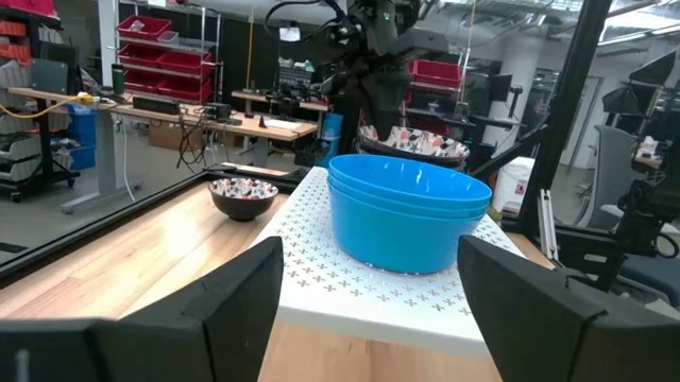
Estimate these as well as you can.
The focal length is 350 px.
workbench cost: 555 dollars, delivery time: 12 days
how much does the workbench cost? 555 dollars
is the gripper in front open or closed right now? the gripper is open.
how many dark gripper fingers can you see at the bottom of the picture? there are two dark gripper fingers.
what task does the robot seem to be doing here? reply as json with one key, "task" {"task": "stacking or sorting bowls"}
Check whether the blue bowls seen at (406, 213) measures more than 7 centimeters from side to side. Yes.
